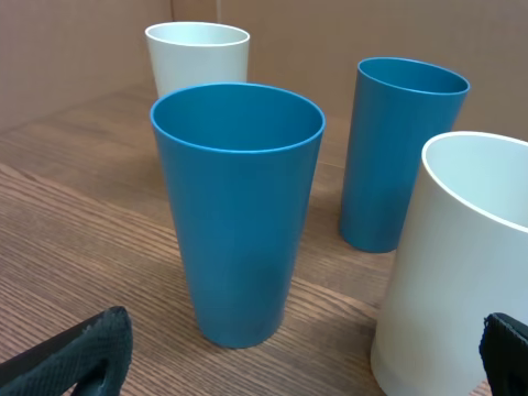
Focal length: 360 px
During a left-to-right gripper sweep in the camera's view, is the light blue cup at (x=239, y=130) reached before or after the gripper's present spot?
before
Shifting the gripper to the camera's right: is that moving closer to the light blue cup?
no
